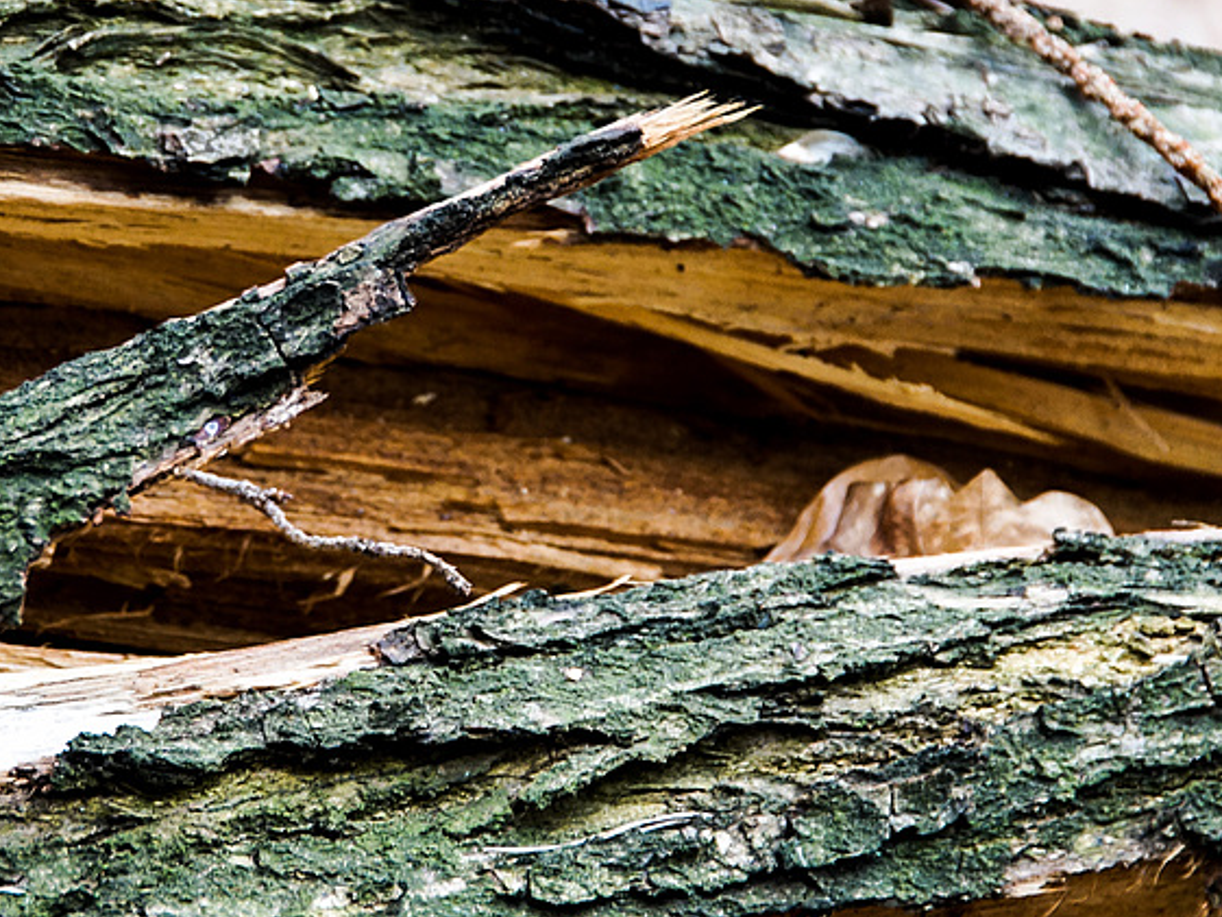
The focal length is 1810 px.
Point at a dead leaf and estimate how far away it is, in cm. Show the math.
Location: (926, 512)
Edges: (800, 517), (1101, 512)
Size in pixels = sqrt((1101 - 800)^2 + (517 - 512)^2) = 301 px
Physical size: about 6.0 cm
Distance from the camera = focal length * physical size / size in pixels = 1810 * 6.0 / 301 = 36.1 cm
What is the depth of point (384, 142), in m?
0.326
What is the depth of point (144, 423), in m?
0.270
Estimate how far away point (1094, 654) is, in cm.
30.8
